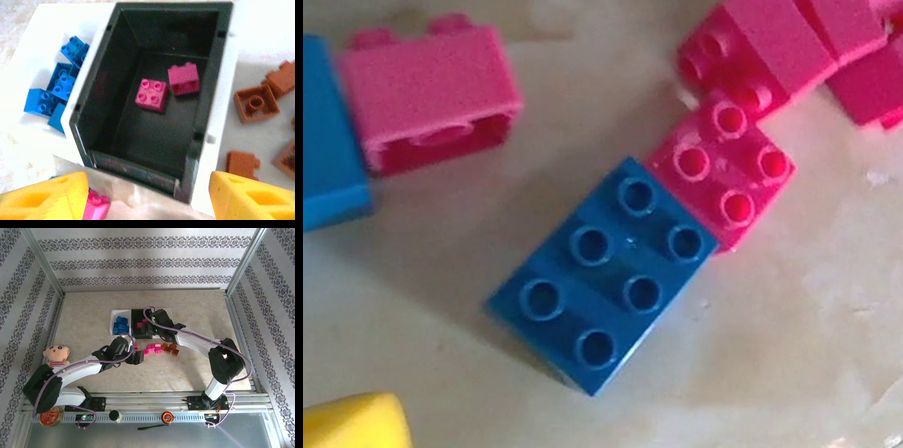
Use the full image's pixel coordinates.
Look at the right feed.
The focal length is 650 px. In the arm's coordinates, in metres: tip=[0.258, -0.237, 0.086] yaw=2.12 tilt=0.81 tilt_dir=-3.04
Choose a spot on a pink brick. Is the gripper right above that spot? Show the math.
Pink brick: pixel (723, 167)
Going straight down, the gripper lands at: (577, 402)
Error right in the image ≈ 0.029 m
Error up in the image ≈ 0.059 m
Image right, in the arm's axes = (cos(yaw), sin(yaw)) = (cos(2.12), sin(2.12)) = (-0.522, 0.853)
Image up, in the arm's axes = (-sin(yaw), cos(yaw)) = (-0.853, -0.522)
Move = error right × image right + error up × image up = 0.029 × (-0.522, 0.853) + 0.059 × (-0.853, -0.522) = (-0.065, -0.006) m
Target = tip + move = (0.258, -0.237) + (-0.065, -0.006) = (0.193, -0.243) m
Length of the move = √((-0.065)² + (-0.006)²) = 0.065 m
Lined up (within 0.02 m)? 0.065 ≥ 0.02, so no
